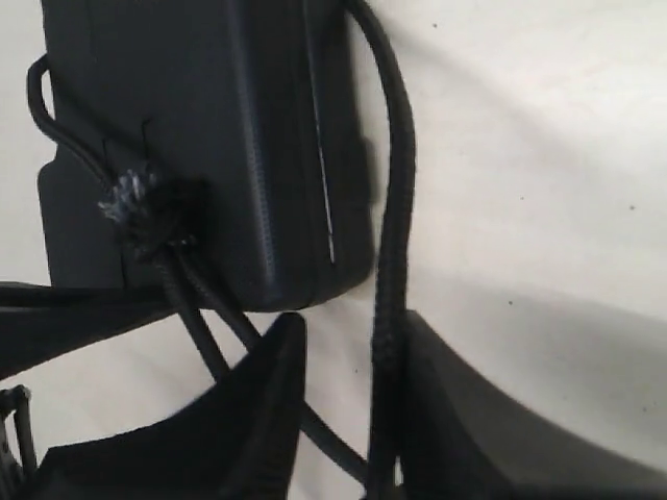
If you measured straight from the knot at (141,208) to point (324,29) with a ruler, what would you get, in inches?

approx 3.8 inches

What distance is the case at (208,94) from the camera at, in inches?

Around 7.3 inches.

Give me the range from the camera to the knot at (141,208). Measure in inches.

That's 7.3 inches.

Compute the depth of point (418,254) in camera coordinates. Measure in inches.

I'd say 7.8 inches.

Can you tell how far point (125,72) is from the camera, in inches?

It's 8.8 inches away.

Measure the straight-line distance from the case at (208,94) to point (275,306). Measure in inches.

Estimated: 3.2 inches.

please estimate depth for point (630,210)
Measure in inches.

About 5.8 inches from the camera.

